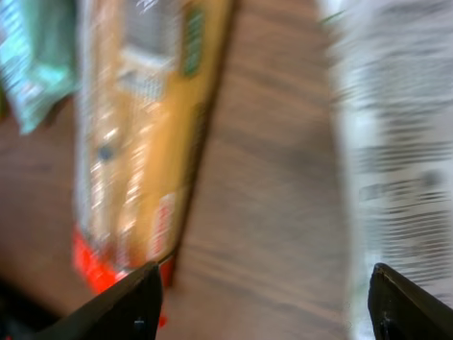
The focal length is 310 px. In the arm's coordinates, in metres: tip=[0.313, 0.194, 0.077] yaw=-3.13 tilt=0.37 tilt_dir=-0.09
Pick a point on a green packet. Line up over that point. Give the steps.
Green packet: at (29, 18)
Where the gripper would land: (322, 173)
Offset right in the picture ≈ -0.132 m
Offset up in the picture ≈ 0.077 m
Picture right, in the arm's axes = (cos(yaw), sin(yaw)) = (cos(-3.13), sin(-3.13)) = (-1.000, -0.012)
Picture up, in the arm's axes = (-sin(yaw), cos(yaw)) = (0.012, -1.000)
Move = offset right · picture right + offset up · picture up = -0.132 · (-1.000, -0.012) + 0.077 · (0.012, -1.000) = (0.133, -0.075) m
Goal = tip + move = (0.313, 0.194) + (0.133, -0.075) = (0.446, 0.119) m
Length of the move = √(0.133² + (-0.075)²) = 0.153 m
Lined up to begin with (within 0.02 m)? 0.153 ≥ 0.02, so no
